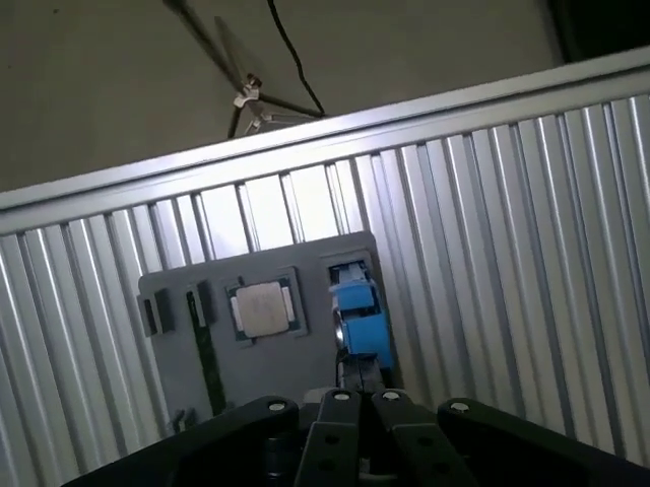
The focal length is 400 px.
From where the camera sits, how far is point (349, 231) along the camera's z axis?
34.7 cm

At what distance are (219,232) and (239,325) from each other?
81 millimetres

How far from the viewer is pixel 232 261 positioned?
1.119ft

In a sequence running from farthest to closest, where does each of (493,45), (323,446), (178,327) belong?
(493,45) > (178,327) > (323,446)

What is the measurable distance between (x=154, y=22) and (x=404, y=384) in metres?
1.21

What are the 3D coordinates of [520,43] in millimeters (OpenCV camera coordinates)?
(539, -568, 1095)

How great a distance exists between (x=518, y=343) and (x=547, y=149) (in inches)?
6.71

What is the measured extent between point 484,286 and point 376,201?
12.0 cm

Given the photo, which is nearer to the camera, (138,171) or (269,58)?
(138,171)

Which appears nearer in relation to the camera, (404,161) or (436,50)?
(404,161)

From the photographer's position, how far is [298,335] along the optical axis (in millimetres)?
337

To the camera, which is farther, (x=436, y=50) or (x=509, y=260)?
(x=436, y=50)

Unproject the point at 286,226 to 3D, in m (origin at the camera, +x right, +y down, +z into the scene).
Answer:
(-0.032, -0.019, 0.348)

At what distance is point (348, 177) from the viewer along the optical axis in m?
0.35

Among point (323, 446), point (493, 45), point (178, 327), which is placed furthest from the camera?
point (493, 45)

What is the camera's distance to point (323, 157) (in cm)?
34.4

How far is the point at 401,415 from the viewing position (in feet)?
0.34

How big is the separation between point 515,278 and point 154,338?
316 millimetres

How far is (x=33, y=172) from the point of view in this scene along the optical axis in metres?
1.14

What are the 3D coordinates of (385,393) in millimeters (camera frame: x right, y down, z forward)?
(18, 42, 118)

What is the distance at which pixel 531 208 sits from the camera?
0.35m

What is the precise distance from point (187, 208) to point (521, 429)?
1.029ft

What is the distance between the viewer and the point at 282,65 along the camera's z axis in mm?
1103
